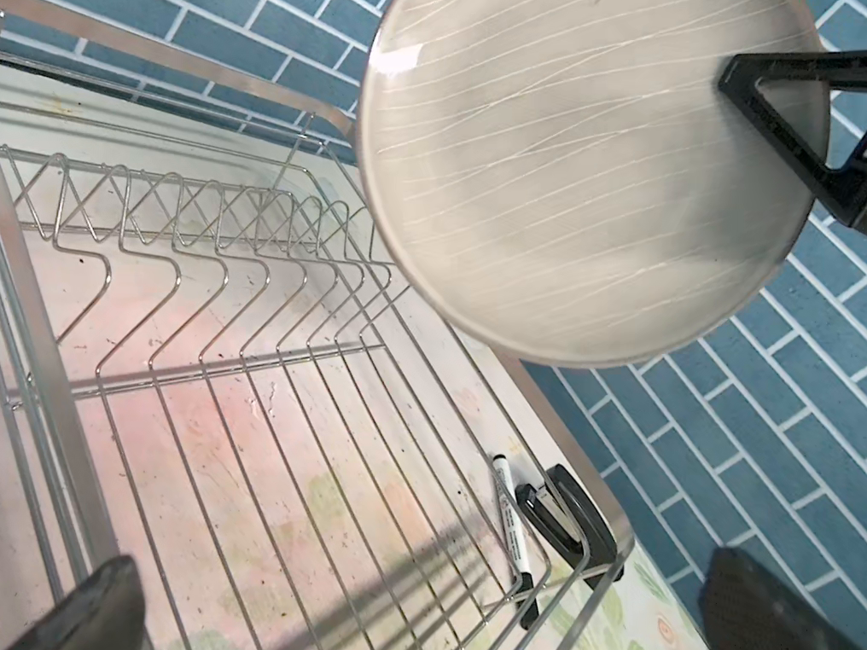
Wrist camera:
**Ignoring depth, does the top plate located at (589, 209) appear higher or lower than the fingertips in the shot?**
Higher.

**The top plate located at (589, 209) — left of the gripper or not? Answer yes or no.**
No.

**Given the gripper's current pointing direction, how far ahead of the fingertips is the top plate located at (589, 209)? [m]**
0.172 meters.

